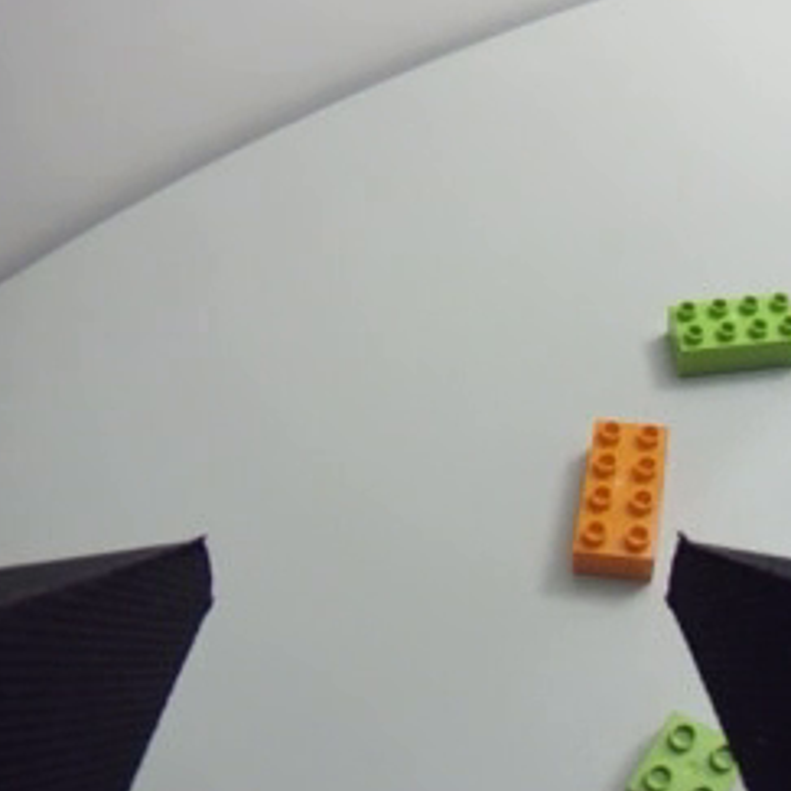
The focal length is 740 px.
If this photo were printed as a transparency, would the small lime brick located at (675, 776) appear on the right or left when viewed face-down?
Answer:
left
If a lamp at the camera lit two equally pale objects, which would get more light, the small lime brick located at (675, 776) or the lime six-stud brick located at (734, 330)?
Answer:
the small lime brick
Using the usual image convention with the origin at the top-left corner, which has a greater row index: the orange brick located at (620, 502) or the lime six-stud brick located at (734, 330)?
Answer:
the orange brick
